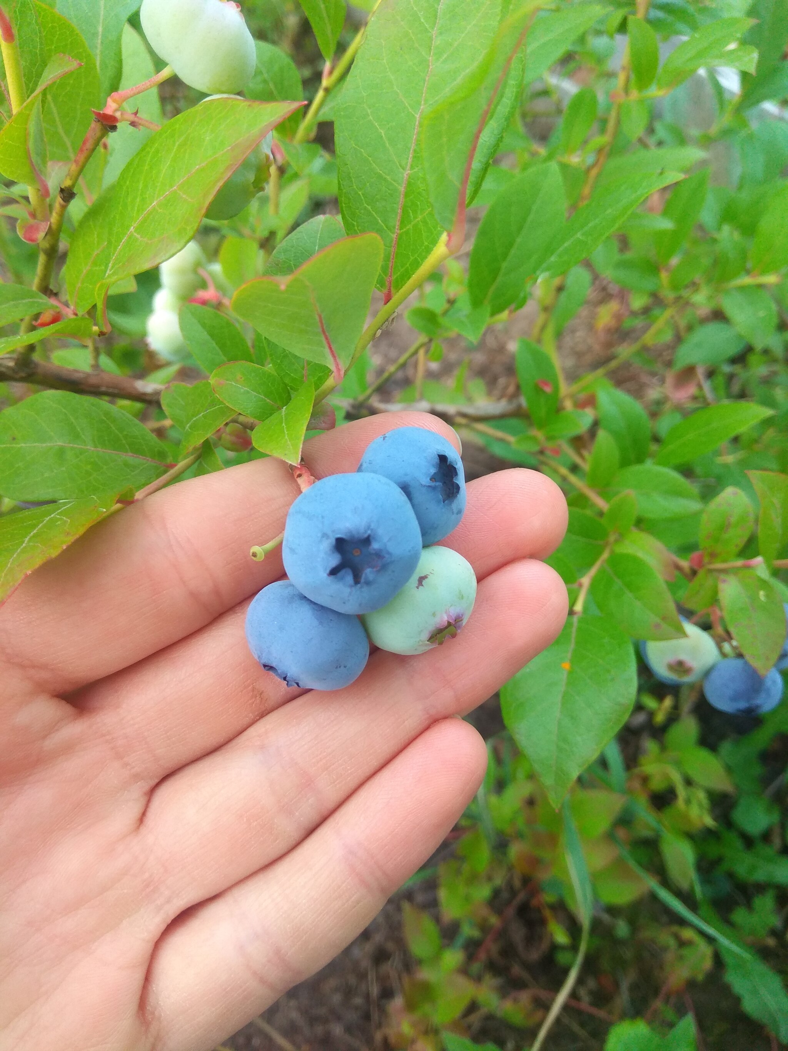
depth of the ripe blue blueberry at (351, 542)

The camera is 108mm from the ripe blue blueberry at (351, 542).

From this vantage point, how far off is the surface at (762, 641)?

Approximately 157mm.

Camera-to-green leaf at (163, 194) range?

Maybe 105mm.

